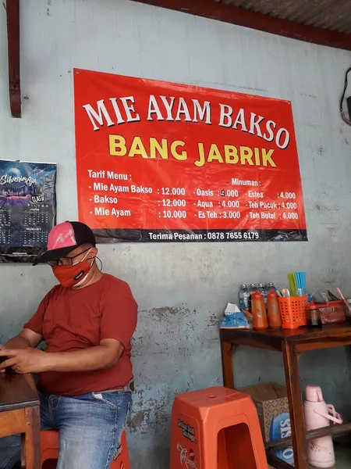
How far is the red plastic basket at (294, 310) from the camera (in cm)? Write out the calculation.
Opposite edges: (292, 296), (292, 329)
Real span: about 20.3 cm
Apparent span = 329 - 296 = 33 px
Focal length: about 390 px
Depth = focal length * real span / apparent span = 390 * 20.3 / 33 = 239.9 cm
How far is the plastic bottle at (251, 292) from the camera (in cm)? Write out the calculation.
Opposite edges: (252, 283), (250, 311)
Real span: about 19.1 cm
Apparent span = sqrt((252 - 250)^2 + (311 - 283)^2) = 28 px
Depth = focal length * real span / apparent span = 390 * 19.1 / 28 = 266.0 cm
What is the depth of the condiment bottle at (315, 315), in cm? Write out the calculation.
Opposite edges: (311, 301), (315, 327)
Real span: about 16.3 cm
Apparent span = sqrt((315 - 311)^2 + (327 - 301)^2) = 26 px
Depth = focal length * real span / apparent span = 390 * 16.3 / 26 = 244.5 cm
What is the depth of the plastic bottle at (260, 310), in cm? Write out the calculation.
Opposite edges: (257, 289), (260, 330)
Real span: about 25.2 cm
Apparent span = sqrt((260 - 257)^2 + (330 - 289)^2) = 41 px
Depth = focal length * real span / apparent span = 390 * 25.2 / 41 = 239.7 cm
